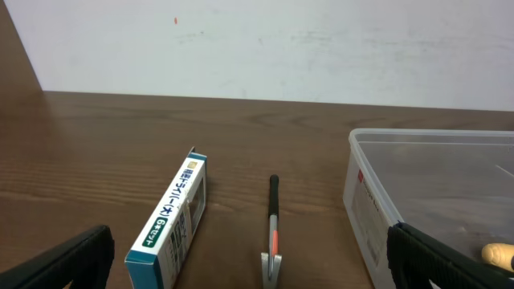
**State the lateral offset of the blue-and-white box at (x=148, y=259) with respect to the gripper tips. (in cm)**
3.6 cm left

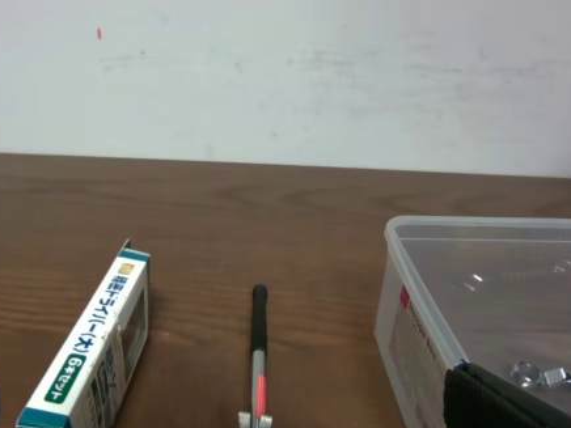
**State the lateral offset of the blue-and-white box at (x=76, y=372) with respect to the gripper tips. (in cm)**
7.7 cm left

